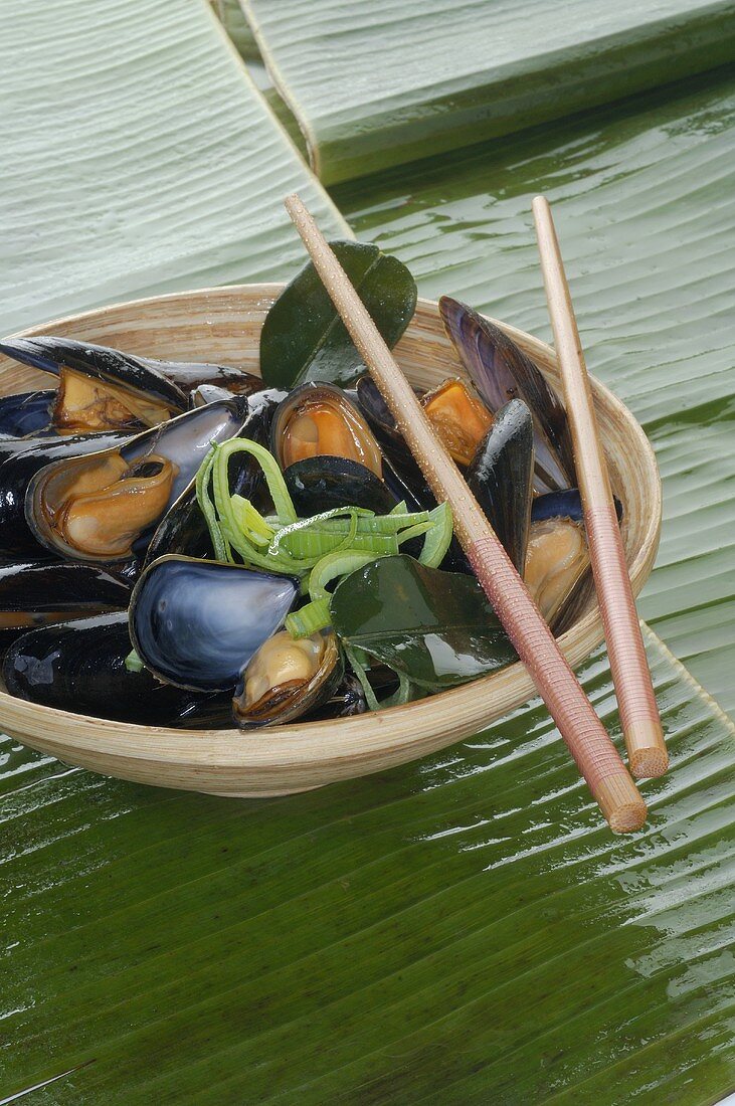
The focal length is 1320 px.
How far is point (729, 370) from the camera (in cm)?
53.8
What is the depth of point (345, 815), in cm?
40.6
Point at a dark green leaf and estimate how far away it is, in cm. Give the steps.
Pixel: (421, 621)
Endpoints: (335, 590), (514, 657)
Size in the image = sqrt((514 - 335)^2 + (657 - 590)^2) = 191 px
Real size: about 5.0 cm
Distance from the camera = focal length * real size / size in the image = 1320 * 5.0 / 191 = 34.6 cm
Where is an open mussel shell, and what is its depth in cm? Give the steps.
Pixel: (123, 487)
Endpoints: (39, 540), (244, 402)
Size in the image = sqrt((244 - 39)^2 + (540 - 402)^2) = 247 px
Real size: about 7.4 cm
Distance from the camera = focal length * real size / size in the image = 1320 * 7.4 / 247 = 39.5 cm
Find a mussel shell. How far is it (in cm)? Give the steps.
Pixel: (147, 443)
Endpoints: (30, 530), (246, 401)
Size in the image = sqrt((246 - 30)^2 + (530 - 401)^2) = 252 px
Real size: about 7.7 cm
Distance from the camera = focal length * real size / size in the image = 1320 * 7.7 / 252 = 40.3 cm
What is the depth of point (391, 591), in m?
0.344
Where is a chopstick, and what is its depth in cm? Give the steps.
Pixel: (485, 549)
Endpoints: (290, 199), (634, 827)
Size in the image = sqrt((634 - 290)^2 + (827 - 199)^2) = 716 px
Real size: about 18.5 cm
Distance from the camera = focal length * real size / size in the image = 1320 * 18.5 / 716 = 34.1 cm
